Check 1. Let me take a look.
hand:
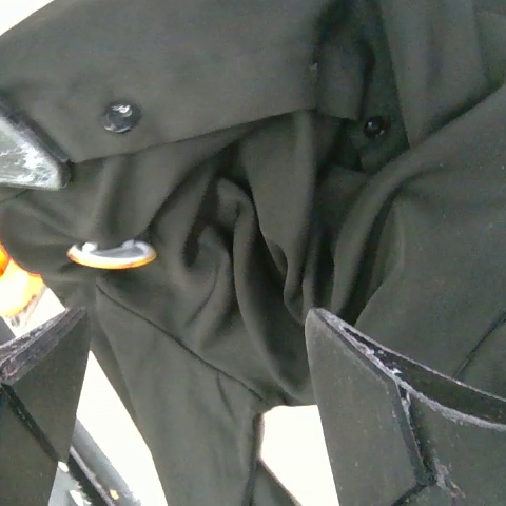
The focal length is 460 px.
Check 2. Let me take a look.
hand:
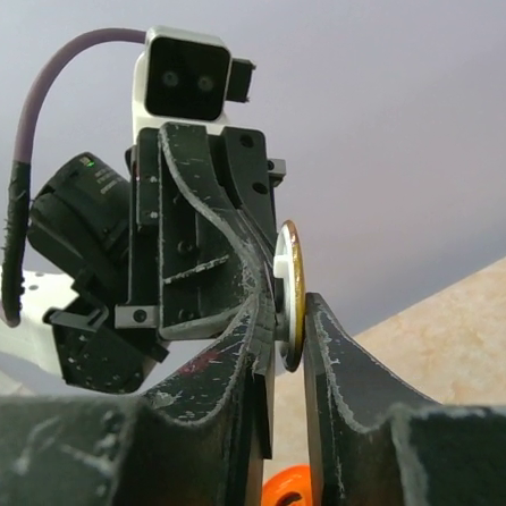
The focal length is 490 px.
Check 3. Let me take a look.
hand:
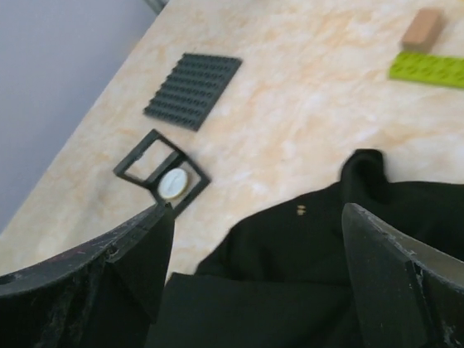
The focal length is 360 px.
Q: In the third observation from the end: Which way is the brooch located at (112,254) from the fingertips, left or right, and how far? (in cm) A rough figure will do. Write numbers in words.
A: four centimetres to the left
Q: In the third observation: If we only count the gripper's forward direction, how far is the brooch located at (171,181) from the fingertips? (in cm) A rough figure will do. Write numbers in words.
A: twenty centimetres
